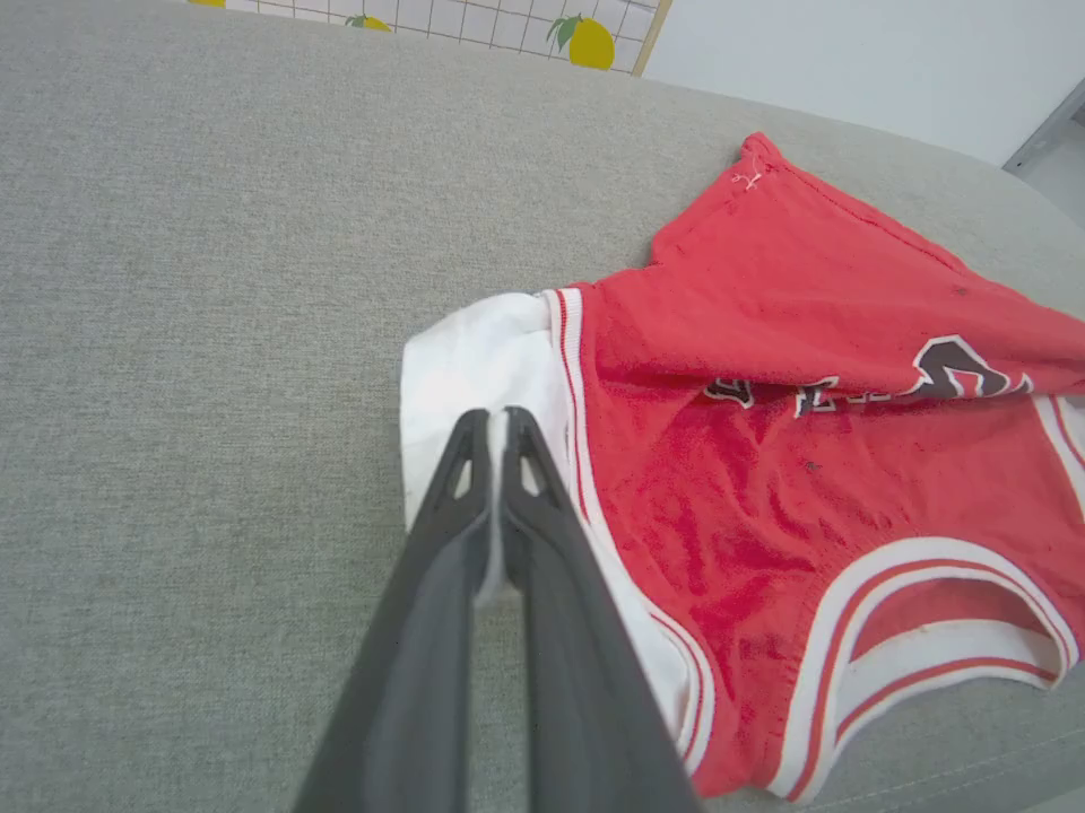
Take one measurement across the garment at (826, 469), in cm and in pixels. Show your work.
True span ≈ 22.8 cm
Endpoints: (678, 219), (954, 683)
Span in the image = √((954 - 678)² + (683 - 219)²) = 540 px
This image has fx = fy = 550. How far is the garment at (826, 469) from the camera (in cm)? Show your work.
Distance = focal length × true span / span in the image = 550 × 22.8 / 540 = 23.2 cm
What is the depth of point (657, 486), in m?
0.198
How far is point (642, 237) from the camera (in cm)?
28.5
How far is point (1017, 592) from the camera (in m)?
0.204
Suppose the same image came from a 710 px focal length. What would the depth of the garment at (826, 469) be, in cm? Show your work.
Distance = focal length × true span / span in the image = 710 × 22.8 / 540 = 30.0 cm
